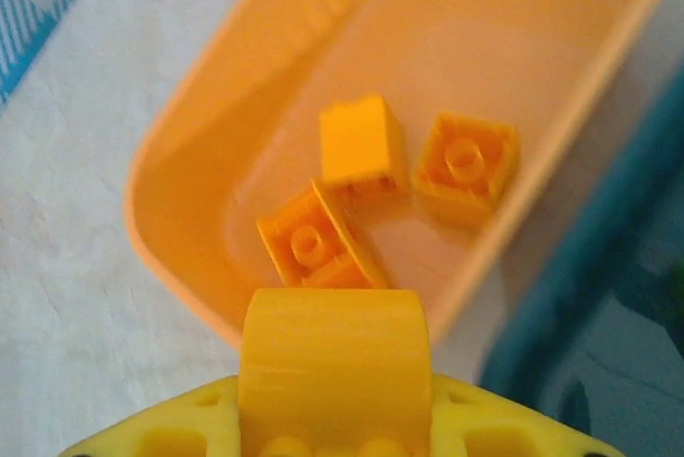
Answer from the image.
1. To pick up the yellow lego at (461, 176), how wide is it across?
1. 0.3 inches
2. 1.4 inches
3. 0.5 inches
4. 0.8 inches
2
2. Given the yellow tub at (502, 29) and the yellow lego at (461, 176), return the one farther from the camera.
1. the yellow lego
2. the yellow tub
2
